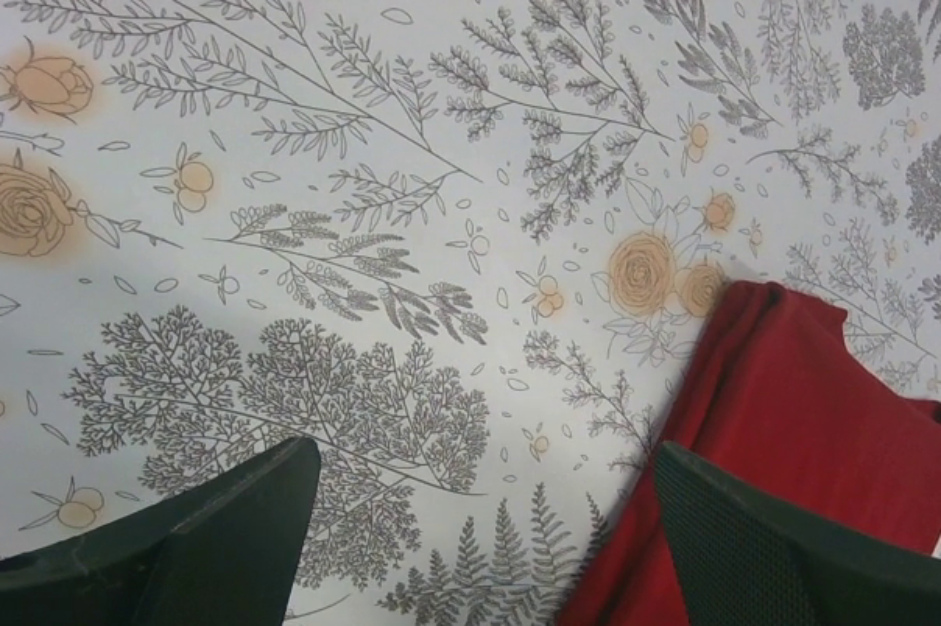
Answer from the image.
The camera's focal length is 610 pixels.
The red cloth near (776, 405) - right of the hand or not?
yes

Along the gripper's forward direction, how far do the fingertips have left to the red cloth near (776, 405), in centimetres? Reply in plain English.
10.7 cm ahead.

